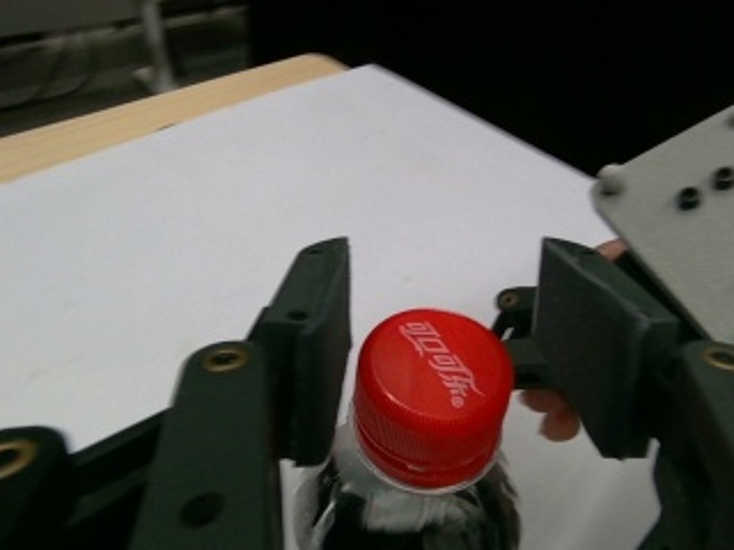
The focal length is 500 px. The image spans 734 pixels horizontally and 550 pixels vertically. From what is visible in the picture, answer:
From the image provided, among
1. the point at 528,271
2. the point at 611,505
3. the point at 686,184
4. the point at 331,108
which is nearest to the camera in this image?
the point at 686,184

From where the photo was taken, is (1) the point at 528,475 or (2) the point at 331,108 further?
(2) the point at 331,108

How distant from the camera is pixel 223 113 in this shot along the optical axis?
1.630ft

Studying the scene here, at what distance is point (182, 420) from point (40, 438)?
0.060ft

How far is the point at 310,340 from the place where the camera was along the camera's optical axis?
8.0 centimetres

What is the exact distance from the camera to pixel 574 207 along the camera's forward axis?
0.45 m

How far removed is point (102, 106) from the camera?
1544 millimetres

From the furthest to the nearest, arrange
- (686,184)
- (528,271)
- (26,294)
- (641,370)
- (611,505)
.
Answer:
(528,271) → (26,294) → (611,505) → (686,184) → (641,370)

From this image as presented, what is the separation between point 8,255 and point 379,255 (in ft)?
0.81

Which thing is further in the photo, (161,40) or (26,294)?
(161,40)

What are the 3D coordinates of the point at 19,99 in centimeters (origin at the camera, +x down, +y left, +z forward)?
(-49.8, 98.0, 149.4)

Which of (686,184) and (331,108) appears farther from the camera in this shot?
(331,108)

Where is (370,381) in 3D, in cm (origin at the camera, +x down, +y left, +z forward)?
(2.0, -0.1, 9.2)

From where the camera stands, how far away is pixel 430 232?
40.3cm

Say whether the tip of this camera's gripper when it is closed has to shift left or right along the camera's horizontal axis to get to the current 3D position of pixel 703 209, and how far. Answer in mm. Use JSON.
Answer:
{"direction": "right", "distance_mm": 50}

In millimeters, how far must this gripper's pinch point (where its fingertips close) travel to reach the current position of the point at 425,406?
32

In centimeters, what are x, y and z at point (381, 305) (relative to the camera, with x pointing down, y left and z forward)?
(2.1, -1.1, 34.5)

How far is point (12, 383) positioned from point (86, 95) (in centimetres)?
156.3

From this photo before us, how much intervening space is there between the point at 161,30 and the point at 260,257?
146.7cm

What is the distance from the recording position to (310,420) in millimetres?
84

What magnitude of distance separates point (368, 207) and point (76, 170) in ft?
0.76

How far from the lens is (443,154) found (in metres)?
0.49

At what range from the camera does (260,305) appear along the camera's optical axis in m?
0.34

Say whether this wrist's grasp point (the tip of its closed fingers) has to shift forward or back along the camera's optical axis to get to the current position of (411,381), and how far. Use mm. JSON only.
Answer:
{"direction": "back", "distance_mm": 22}

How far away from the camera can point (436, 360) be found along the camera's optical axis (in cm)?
9.4

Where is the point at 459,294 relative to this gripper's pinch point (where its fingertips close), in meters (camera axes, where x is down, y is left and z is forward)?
(0.007, -0.048, 0.247)

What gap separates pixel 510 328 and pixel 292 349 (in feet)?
0.37
